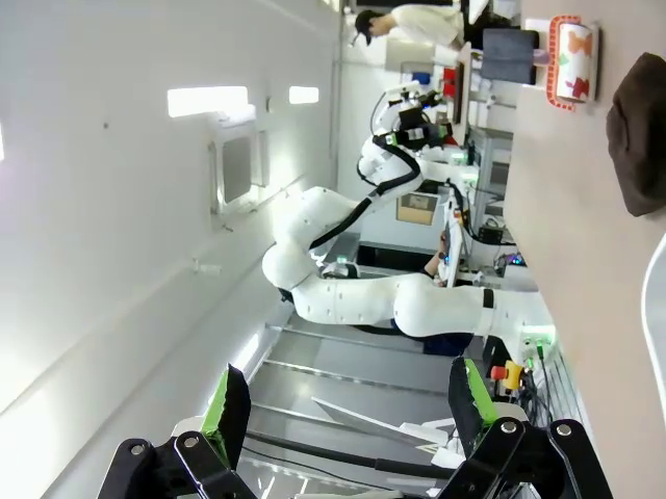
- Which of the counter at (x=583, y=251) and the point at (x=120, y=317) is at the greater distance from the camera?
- The point at (x=120, y=317) is farther.
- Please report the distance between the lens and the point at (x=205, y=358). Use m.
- Close to 2.912 meters.
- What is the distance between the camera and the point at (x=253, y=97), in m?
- Maybe 3.141 meters.
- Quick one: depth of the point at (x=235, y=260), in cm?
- Estimated at 327.6 centimeters.
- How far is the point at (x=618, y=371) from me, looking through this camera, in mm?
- The depth is 294 millimeters.
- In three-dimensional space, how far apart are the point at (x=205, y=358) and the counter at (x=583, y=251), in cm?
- Looks like 295.4 centimeters.
